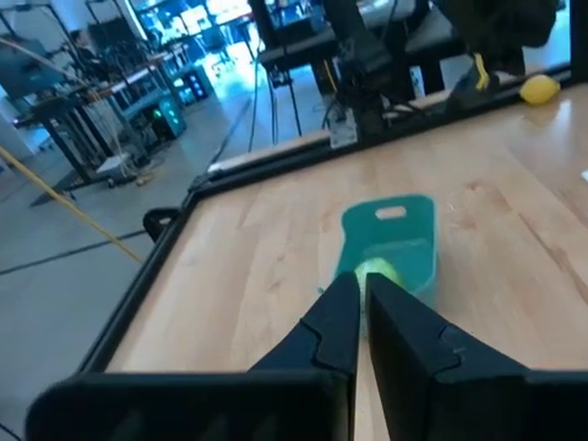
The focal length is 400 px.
Input: Could you check if the tupperware at pixel (392,239) is closer to the camera than 90 cm? (yes/no)
Output: yes
Input: Could you check if the surface at (520,337) is closer to the camera than 20 cm? (yes/no)
Output: no
Input: Could you check if the surface at (123,71) is closer to the camera than 200 cm? (yes/no)
Output: no
Input: Could you check if the surface at (429,194) is closer to the camera than 39 cm? (yes/no)
Output: no
